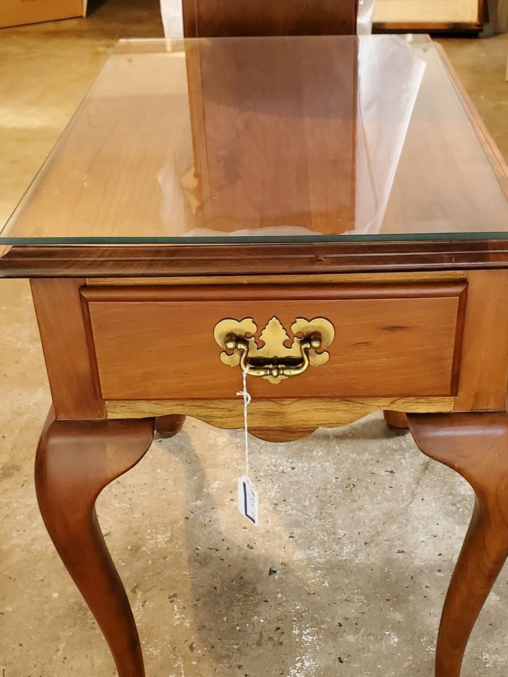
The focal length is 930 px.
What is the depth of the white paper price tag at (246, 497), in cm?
90.6
